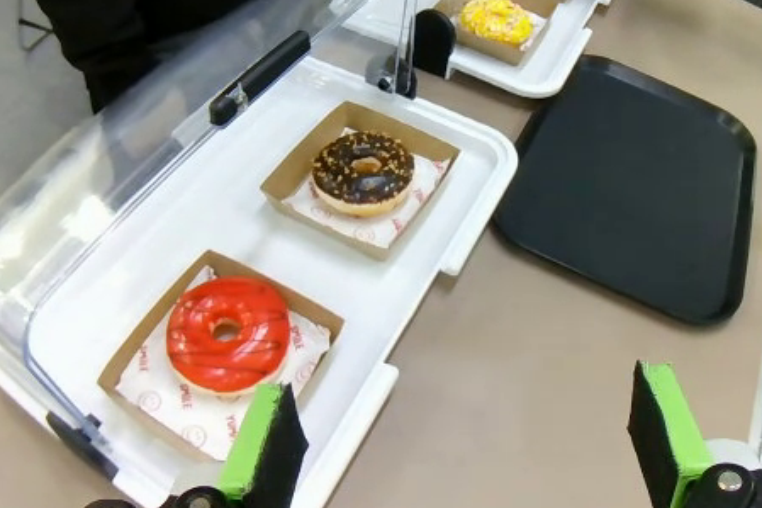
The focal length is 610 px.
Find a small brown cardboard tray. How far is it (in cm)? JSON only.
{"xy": [282, 184], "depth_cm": 52.3}
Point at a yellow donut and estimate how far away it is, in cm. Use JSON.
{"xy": [496, 19], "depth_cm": 71.5}
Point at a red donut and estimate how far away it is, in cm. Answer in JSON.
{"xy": [229, 330], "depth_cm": 41.9}
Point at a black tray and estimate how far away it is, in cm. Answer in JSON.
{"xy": [628, 192], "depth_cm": 60.7}
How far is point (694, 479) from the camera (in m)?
0.096
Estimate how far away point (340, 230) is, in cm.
51.8
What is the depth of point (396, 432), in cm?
42.4
